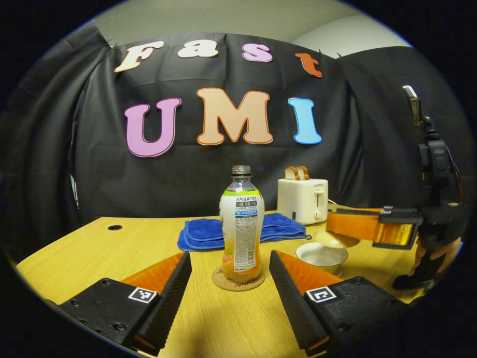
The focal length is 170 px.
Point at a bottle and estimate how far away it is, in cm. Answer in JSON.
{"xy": [241, 228], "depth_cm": 19.0}
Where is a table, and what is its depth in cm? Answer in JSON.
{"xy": [107, 251], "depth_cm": 27.0}
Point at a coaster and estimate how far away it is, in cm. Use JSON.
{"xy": [237, 287], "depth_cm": 19.5}
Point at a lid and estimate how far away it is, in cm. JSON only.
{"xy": [338, 239], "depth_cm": 17.9}
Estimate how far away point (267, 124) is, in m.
0.77
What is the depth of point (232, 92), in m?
0.71
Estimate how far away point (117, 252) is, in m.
0.28
